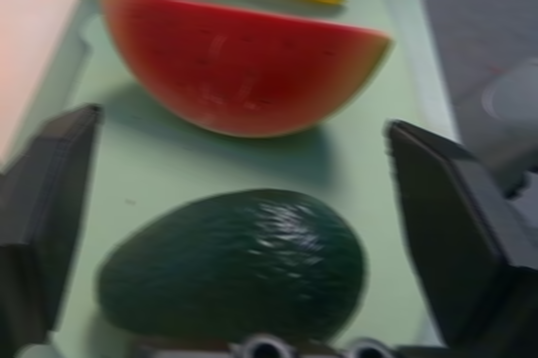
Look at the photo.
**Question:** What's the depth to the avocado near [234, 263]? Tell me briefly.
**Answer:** Maybe 152 mm.

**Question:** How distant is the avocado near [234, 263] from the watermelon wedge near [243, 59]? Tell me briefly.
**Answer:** About 95 mm apart.

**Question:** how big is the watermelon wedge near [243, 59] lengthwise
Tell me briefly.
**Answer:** 113 mm, roughly.

